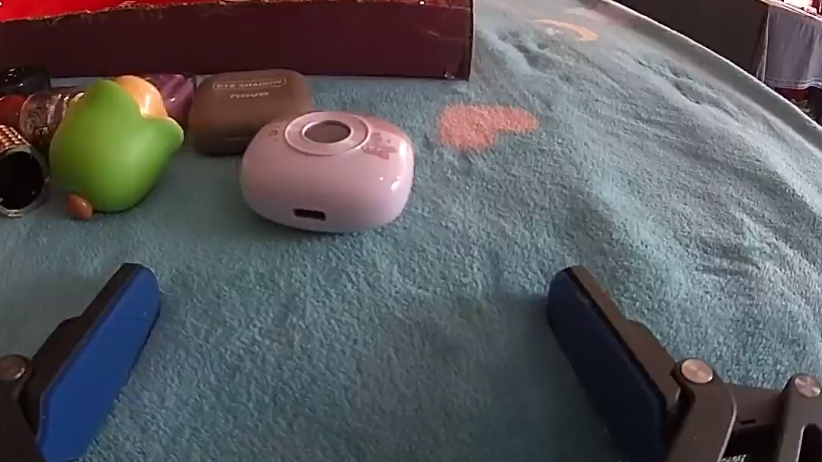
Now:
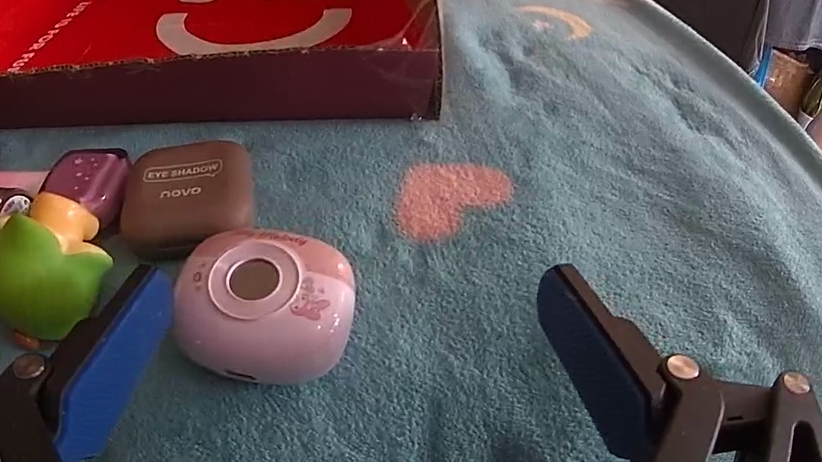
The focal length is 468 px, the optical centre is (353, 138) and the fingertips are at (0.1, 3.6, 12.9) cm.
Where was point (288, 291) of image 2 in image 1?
[359, 138]
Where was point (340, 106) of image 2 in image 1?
[383, 61]
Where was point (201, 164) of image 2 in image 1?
[267, 80]
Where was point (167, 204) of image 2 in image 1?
[236, 104]
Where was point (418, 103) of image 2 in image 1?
[452, 61]
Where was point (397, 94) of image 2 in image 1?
[434, 52]
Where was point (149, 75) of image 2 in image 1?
[217, 17]
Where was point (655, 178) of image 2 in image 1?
[661, 126]
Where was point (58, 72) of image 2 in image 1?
[131, 11]
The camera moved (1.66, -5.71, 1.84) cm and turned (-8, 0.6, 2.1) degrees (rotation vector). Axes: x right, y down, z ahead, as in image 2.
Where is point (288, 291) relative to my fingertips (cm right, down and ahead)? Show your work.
Match in image 1: (359, 138)
Lens distortion: small
Without the rotation = (359, 138) rotated by (8, -0.6, -2.1) degrees = (353, 72)
Parallax in y = 72 - 291 = -219 px
Pixels from centre = 72 - 138 = -66 px
Depth = (focal length × move down - pixels from centre × move ahead) / parallax = (468 × (-5.71) - (-66) × 1.84) / (-219) = (-2672.28 - (-121.44)) / (-219) = -2550.84 / (-219) = 11.6 cm
Right of the camera = (x - centre x) × depth / focal length = (288 - 353) × 11.6 / 468 = -1.6 cm
Down from the camera = (y - centre y) × depth / focal length = (291 - 138) × 11.6 / 468 = 3.8 cm
From the fingertips = (right, down, depth) - fingertips = (-1.6, 3.8, 11.6) - (0.1, 3.6, 12.9) = (-1.7, 0.2, -1.3) cm
Between the fingers? yes
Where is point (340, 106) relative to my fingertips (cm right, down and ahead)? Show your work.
Match in image 1: (383, 61)
Lens distortion: small
Without the rotation = (383, 61) rotated by (8, -0.6, -2.1) degrees = (375, -9)
Parallax in y = -9 - 106 = -115 px
Pixels from centre = -9 - 138 = -147 px
Depth = (focal length × move down - pixels from centre × move ahead) / parallax = (468 × (-5.71) - (-147) × 1.84) / (-115) = (-2672.28 - (-270.48)) / (-115) = -2401.8 / (-115) = 20.9 cm
Right of the camera = (x - centre x) × depth / focal length = (340 - 353) × 20.9 / 468 = -0.6 cm
Down from the camera = (y - centre y) × depth / focal length = (106 - 138) × 20.9 / 468 = -1.4 cm
From the fingertips = (right, down, depth) - fingertips = (-0.6, -1.4, 20.9) - (0.1, 3.6, 12.9) = (-0.7, -5.0, 8.0) cm
Between the fingers? no
